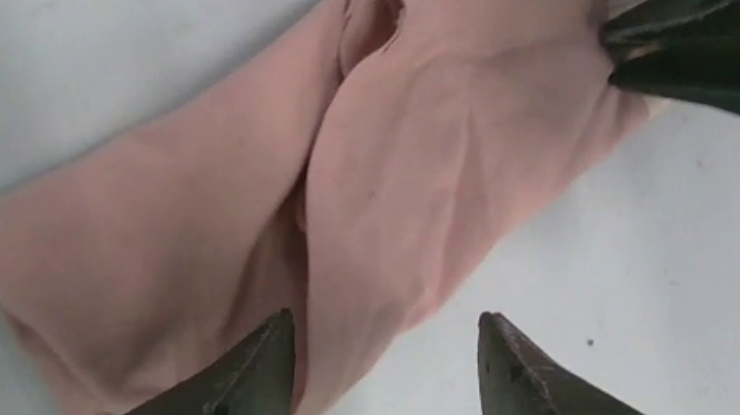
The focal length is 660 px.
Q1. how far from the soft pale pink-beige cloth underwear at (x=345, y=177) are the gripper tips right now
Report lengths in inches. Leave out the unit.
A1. 1.7

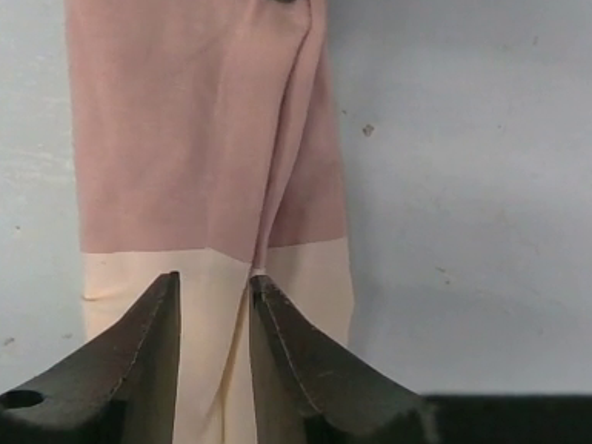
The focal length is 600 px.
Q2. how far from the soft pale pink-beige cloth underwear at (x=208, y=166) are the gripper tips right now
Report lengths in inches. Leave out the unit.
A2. 2.1

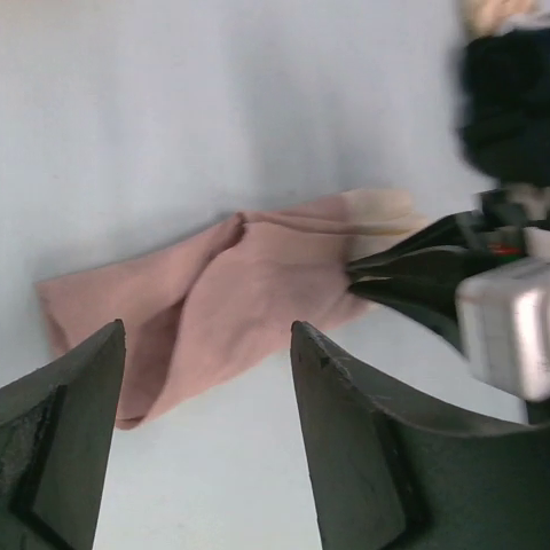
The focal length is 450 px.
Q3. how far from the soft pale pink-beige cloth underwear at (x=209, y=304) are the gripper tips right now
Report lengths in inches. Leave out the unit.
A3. 4.1

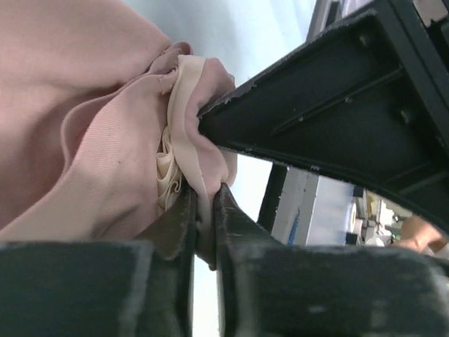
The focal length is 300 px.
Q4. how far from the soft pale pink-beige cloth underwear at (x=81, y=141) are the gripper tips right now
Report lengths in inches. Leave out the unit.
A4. 2.7

